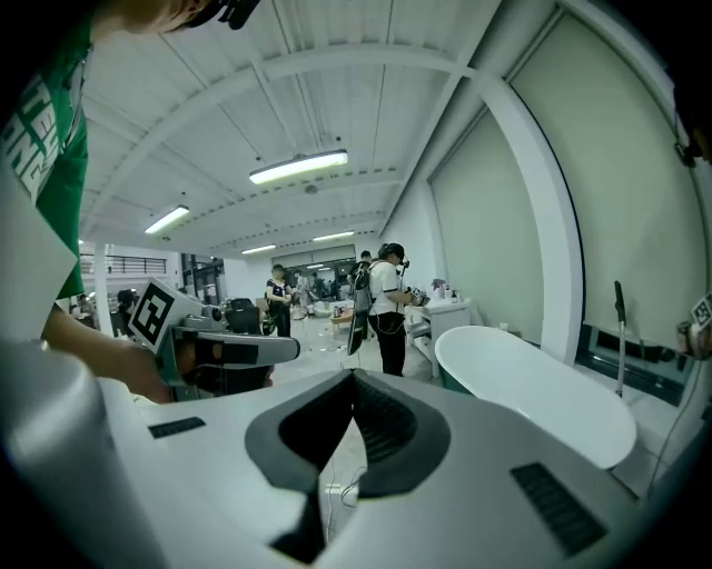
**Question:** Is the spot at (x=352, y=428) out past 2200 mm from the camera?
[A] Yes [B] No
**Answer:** [B] No

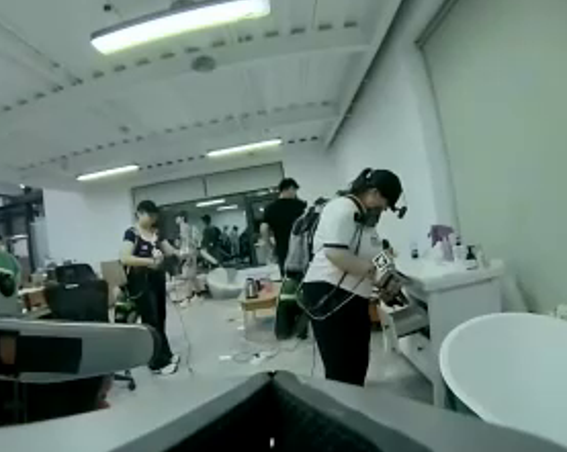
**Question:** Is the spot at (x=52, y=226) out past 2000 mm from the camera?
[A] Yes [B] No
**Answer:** [A] Yes

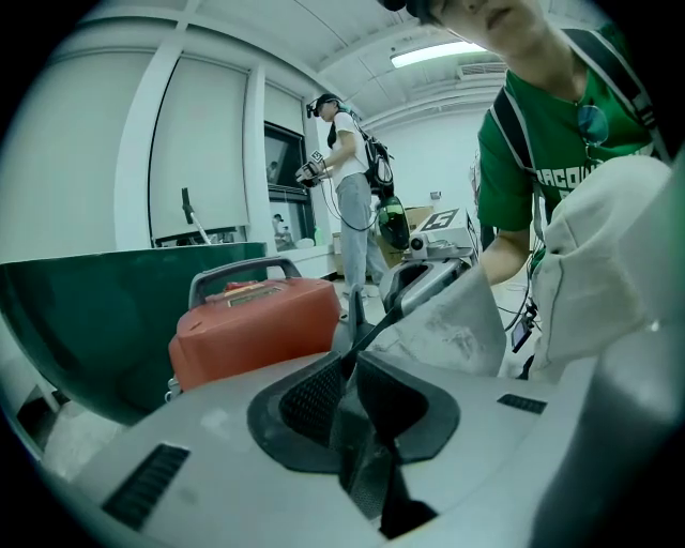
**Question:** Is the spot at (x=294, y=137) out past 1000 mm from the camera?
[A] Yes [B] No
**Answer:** [A] Yes

